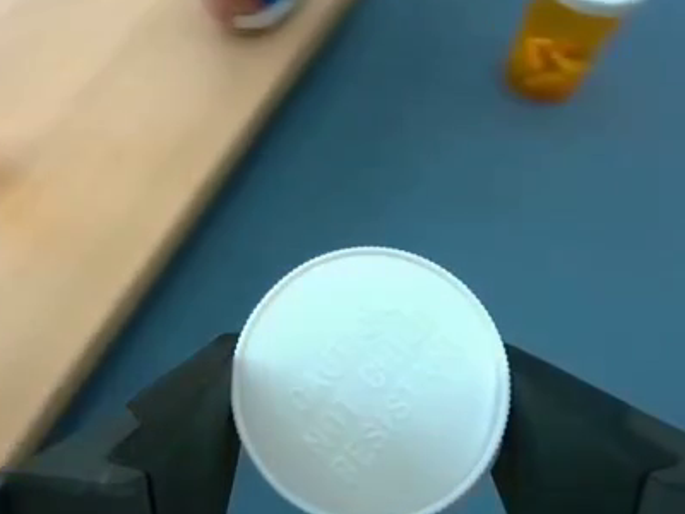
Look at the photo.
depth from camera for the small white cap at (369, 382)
8.4cm
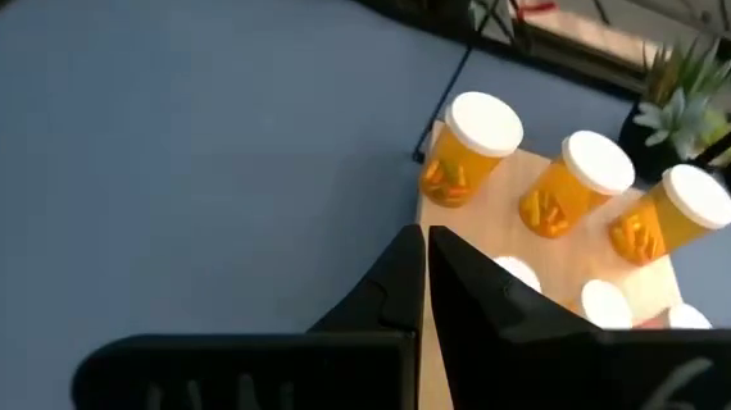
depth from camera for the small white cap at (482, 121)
23.5cm
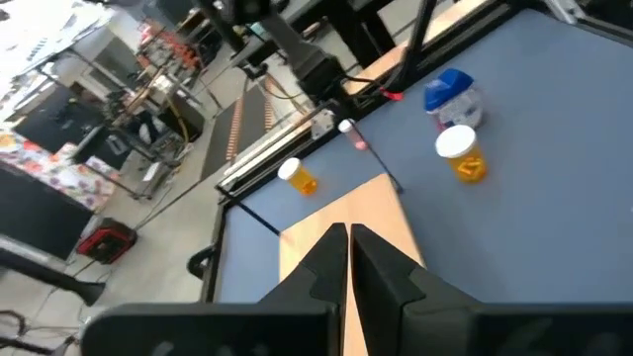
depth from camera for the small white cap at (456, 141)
39.1cm
